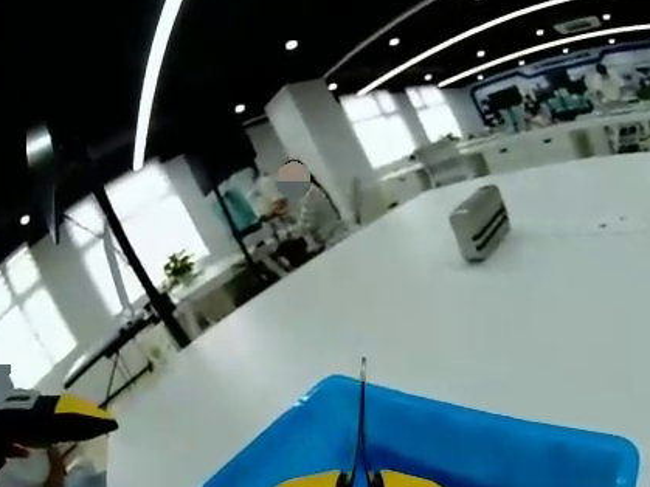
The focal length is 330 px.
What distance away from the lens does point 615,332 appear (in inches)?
5.88

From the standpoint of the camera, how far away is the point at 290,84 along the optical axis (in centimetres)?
377.5

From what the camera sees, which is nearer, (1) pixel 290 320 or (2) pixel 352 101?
(1) pixel 290 320

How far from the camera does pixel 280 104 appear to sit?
12.997ft

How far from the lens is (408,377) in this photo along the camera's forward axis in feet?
0.734

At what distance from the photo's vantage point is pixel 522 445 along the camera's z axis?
83 millimetres

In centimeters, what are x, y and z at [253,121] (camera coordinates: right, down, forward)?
(-108.4, -187.1, 466.5)

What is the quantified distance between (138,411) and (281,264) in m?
1.861

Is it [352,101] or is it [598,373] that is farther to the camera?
[352,101]

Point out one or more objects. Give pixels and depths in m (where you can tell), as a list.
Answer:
- tweezers [362,413]
- container [539,484]: 0.076 m

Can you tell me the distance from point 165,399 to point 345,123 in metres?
4.143

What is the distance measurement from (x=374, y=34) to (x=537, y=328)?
4083 millimetres

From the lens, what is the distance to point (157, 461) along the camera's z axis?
257mm

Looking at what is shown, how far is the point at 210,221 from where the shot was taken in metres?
4.181

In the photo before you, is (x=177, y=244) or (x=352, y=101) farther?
(x=352, y=101)

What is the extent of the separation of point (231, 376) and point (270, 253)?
1812 mm

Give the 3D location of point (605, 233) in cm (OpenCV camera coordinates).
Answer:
(31.2, -3.2, 27.3)

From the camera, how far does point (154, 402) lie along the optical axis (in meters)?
0.421
